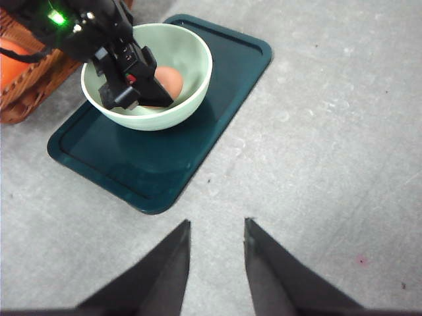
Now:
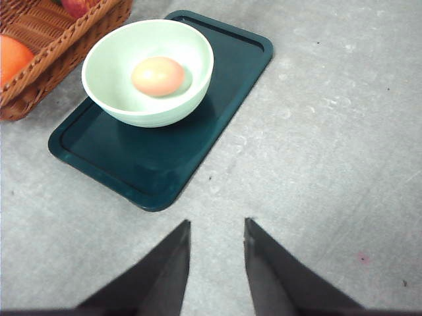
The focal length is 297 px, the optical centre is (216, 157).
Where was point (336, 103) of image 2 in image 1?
[335, 106]
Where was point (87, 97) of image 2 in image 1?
[86, 100]
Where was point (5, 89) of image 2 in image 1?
[4, 92]
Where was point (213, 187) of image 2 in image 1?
[212, 189]
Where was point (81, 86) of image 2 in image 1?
[80, 90]
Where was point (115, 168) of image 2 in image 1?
[114, 171]
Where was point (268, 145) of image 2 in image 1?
[267, 147]
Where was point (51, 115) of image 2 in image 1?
[50, 118]
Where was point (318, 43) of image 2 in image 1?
[316, 46]
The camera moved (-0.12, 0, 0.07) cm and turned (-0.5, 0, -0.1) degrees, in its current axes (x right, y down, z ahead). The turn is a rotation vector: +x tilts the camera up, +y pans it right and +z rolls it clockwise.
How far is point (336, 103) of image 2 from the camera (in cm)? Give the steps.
Same point in image 1: (335, 106)
Lens distortion: small
With the camera's turn undone = (335, 106) rotated by (0.5, 0, 0.1) degrees = (335, 104)
Disparity in x = 335 - 336 = -1 px, too small to triangulate
Depth by eye ≈ 34.9 cm
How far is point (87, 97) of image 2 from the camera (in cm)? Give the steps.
Same point in image 1: (86, 100)
Lens distortion: small
With the camera's turn undone = (86, 100) rotated by (0.5, 0, 0.1) degrees = (86, 97)
Disparity in x = 86 - 87 = -1 px, too small to triangulate
Depth by eye ≈ 36.2 cm
